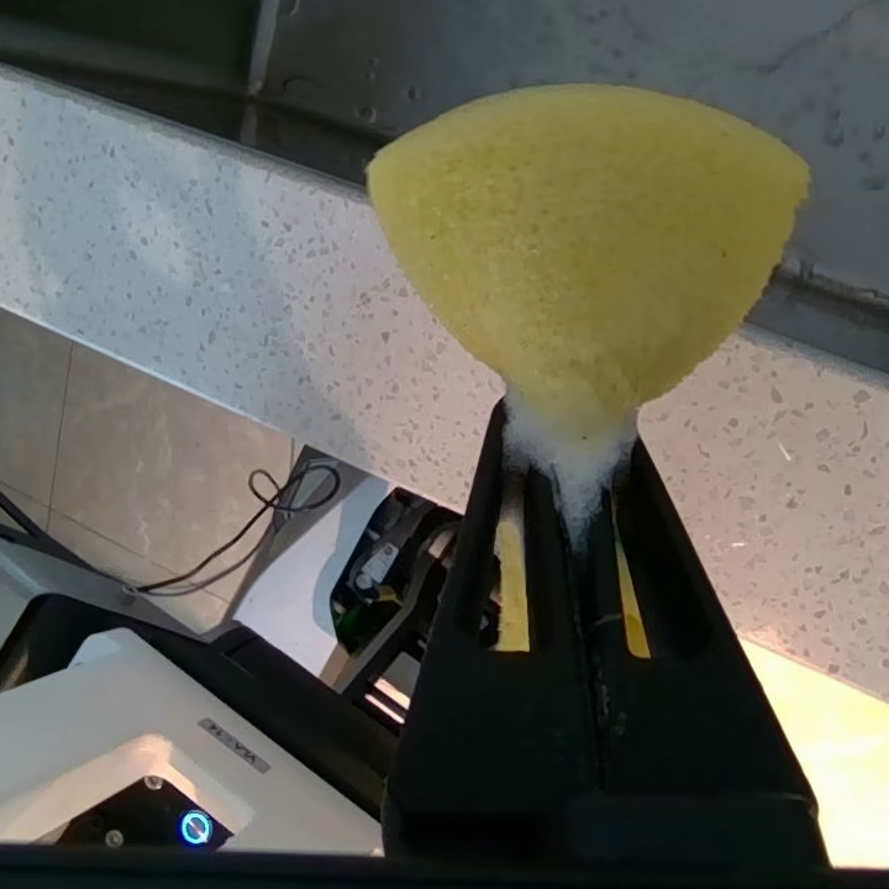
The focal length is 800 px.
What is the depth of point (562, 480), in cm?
10.3
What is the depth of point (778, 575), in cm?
27.7
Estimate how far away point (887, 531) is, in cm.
26.2
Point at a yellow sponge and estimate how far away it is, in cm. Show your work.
Pixel: (587, 205)
Opposite edges: (485, 97), (719, 343)
Span in pixels = sqrt((719 - 485)**2 + (343 - 97)**2) = 340 px
Physical span ~ 4.4 cm
Depth = focal length * physical span / span in pixels = 800 * 4.4 / 340 = 10.4 cm
